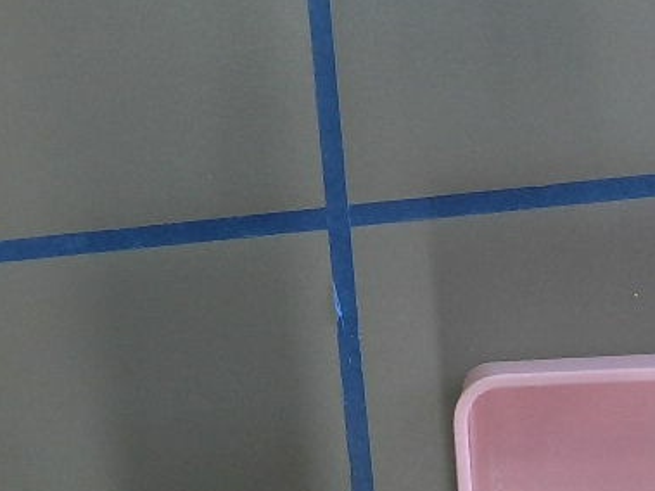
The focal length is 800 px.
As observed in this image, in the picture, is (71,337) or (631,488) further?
(71,337)

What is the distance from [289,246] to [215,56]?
0.308 ft

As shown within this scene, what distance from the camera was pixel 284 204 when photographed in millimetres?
364

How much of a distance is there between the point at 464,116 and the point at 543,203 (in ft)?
0.173

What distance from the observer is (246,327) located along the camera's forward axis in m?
0.365

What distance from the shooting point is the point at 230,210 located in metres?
0.366

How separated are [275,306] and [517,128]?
0.135 m

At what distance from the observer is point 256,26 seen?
1.198 ft

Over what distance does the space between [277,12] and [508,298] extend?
0.167 m

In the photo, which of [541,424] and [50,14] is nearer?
[541,424]

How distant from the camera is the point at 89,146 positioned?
372 mm

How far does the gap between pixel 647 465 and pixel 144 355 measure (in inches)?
9.04

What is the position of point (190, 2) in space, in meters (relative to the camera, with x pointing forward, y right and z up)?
(0.368, -0.063, 0.112)

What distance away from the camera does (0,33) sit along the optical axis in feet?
1.233

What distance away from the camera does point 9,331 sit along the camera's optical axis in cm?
37.5

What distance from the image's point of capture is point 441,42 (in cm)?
35.8

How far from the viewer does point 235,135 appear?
0.366 meters

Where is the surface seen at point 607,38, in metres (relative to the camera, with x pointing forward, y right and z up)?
(0.351, 0.125, 0.092)

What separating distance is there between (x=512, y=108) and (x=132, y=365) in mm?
209

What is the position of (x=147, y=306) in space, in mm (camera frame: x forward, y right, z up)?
(369, -82, -28)
